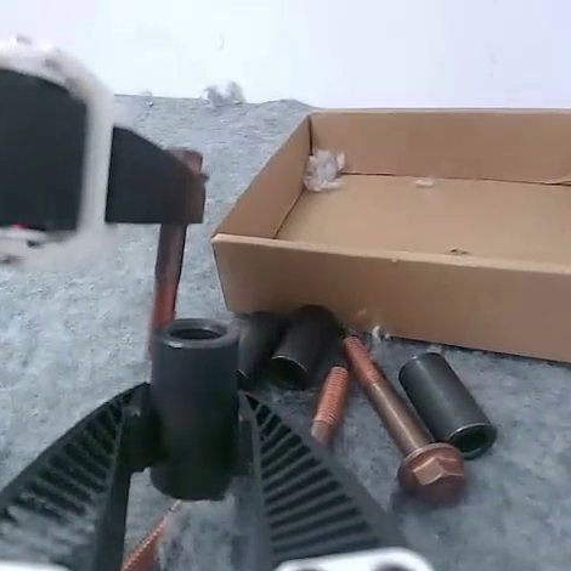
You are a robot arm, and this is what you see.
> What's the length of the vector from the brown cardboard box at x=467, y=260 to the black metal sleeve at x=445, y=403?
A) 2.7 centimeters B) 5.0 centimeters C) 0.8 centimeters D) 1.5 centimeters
B
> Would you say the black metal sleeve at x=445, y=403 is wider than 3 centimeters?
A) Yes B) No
B
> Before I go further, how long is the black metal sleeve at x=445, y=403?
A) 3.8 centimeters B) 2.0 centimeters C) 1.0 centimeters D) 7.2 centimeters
A
